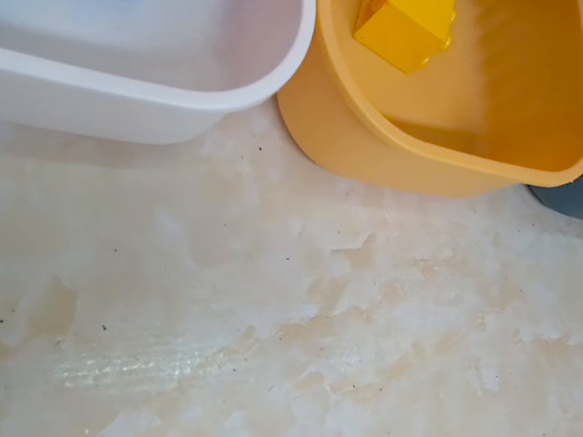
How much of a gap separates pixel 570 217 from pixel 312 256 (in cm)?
18.9

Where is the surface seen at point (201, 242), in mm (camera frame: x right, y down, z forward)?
(-39, 10, 219)

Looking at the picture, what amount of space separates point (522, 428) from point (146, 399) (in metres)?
0.205

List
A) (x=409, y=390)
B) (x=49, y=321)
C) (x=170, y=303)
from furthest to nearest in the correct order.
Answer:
(x=409, y=390), (x=170, y=303), (x=49, y=321)

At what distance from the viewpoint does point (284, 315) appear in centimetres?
22.8

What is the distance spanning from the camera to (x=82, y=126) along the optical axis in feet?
0.601

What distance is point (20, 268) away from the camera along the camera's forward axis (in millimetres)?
184

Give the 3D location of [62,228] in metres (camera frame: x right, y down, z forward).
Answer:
(-0.088, 0.004, 0.194)

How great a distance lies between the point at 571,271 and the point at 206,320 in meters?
0.243

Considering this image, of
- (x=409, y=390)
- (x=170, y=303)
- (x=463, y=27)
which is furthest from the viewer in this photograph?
(x=463, y=27)

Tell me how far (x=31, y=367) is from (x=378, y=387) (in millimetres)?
150

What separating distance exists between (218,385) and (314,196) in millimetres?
95

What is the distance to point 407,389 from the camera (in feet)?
0.821

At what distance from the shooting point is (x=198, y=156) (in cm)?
22.7

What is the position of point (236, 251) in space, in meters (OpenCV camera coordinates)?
(-0.025, 0.014, 0.225)

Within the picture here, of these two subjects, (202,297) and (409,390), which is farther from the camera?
(409,390)

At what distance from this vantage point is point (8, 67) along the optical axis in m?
0.135

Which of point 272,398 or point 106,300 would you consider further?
point 272,398

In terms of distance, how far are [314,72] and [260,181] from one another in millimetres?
56

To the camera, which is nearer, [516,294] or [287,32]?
[287,32]

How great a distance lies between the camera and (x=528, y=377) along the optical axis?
29.0 centimetres

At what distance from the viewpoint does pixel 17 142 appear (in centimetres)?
19.3

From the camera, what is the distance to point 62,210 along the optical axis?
19.5cm
